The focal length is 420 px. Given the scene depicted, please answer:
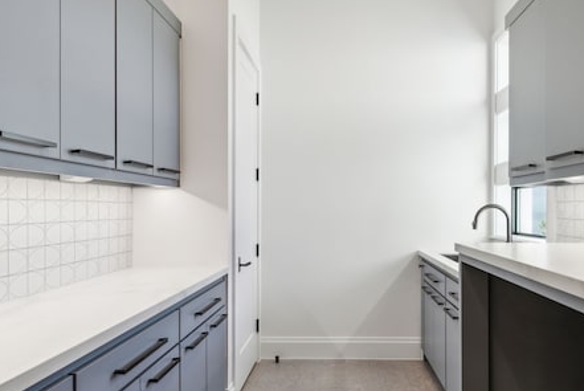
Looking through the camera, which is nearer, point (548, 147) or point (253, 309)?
point (548, 147)

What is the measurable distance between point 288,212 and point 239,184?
2.78 feet

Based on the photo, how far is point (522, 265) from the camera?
122 centimetres

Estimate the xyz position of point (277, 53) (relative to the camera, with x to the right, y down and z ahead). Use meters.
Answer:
(-0.11, -1.20, 3.64)

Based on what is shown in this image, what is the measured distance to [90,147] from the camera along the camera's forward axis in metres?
1.77

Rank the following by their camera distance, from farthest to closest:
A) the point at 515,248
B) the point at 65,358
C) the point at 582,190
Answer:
the point at 582,190 > the point at 515,248 > the point at 65,358

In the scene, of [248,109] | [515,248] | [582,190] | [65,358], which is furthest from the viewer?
[248,109]

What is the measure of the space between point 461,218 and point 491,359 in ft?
6.04

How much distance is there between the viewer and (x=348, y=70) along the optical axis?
3.59m

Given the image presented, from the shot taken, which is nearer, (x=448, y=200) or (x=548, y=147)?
(x=548, y=147)

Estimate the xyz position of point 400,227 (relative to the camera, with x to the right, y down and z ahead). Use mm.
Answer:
(925, 270, 3499)

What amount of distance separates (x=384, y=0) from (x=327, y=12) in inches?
19.5

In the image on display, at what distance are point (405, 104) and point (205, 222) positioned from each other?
6.55 feet

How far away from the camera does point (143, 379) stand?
1.50 metres

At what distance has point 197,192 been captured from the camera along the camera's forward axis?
258 cm

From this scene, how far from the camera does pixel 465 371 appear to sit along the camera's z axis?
178cm

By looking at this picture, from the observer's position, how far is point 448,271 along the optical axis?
2.51 m

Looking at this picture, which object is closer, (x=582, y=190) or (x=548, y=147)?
(x=548, y=147)

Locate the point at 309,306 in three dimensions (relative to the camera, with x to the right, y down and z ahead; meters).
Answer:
(0.15, 0.94, 3.56)

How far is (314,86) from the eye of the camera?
142 inches

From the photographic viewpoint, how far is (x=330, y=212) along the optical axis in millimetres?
3570

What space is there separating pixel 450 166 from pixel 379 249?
93cm

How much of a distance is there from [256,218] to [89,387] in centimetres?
231
